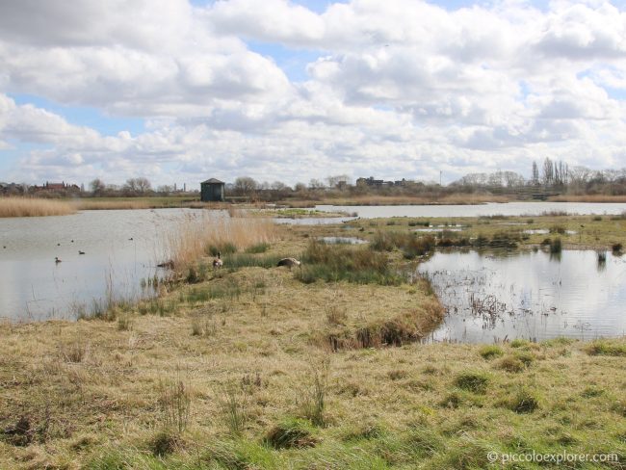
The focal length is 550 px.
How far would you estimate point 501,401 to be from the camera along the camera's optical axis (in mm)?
5449

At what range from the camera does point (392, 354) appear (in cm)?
782

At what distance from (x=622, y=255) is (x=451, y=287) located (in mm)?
9833

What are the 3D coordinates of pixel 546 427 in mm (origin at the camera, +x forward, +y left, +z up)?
(4602, -1960, -1612)

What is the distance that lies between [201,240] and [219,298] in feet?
27.6

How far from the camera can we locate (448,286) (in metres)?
15.2

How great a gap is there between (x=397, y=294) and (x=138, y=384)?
810 centimetres

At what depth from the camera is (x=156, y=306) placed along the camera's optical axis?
1191 centimetres

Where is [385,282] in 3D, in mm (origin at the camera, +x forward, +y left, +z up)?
(14469, -1918, -1258)

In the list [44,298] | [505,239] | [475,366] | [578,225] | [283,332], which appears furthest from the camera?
[578,225]

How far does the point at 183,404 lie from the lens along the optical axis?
545cm

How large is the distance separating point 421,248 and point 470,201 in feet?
175

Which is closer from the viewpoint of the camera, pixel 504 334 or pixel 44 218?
pixel 504 334

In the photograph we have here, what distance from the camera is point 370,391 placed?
5.89 metres

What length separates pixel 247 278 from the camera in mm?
14969

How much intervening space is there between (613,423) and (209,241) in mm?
17594

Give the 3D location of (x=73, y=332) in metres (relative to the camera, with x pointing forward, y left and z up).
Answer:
(9.34, 4.07, -1.66)

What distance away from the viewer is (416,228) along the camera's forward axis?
1293 inches

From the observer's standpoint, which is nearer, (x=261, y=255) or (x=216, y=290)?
(x=216, y=290)

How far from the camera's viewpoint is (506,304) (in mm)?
12844

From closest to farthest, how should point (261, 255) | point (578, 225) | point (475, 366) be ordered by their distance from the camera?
point (475, 366), point (261, 255), point (578, 225)

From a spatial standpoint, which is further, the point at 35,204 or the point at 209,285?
the point at 35,204

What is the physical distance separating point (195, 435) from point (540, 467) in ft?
8.84
